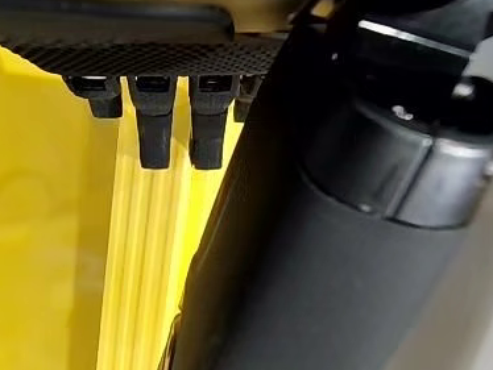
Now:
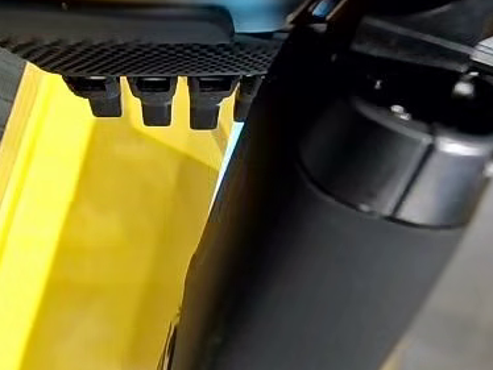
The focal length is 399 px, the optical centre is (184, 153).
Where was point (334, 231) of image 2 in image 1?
on the gripper
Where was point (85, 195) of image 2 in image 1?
out of view
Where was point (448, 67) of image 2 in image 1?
on the gripper
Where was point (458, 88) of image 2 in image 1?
on the gripper
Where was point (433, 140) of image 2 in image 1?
on the gripper
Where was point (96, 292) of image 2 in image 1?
[26, 252]
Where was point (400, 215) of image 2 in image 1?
on the gripper
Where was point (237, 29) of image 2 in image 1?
on the gripper
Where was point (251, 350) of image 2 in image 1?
on the gripper
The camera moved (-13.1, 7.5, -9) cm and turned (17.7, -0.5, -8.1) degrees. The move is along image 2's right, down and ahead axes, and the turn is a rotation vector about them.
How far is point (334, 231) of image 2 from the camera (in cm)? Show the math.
Match in image 1: it moves with the camera, so can't triangulate
Depth by eye ≈ 6.2 cm
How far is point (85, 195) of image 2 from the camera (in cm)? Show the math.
Match in image 1: out of view, so can't triangulate
Depth by eye ≈ 58.5 cm
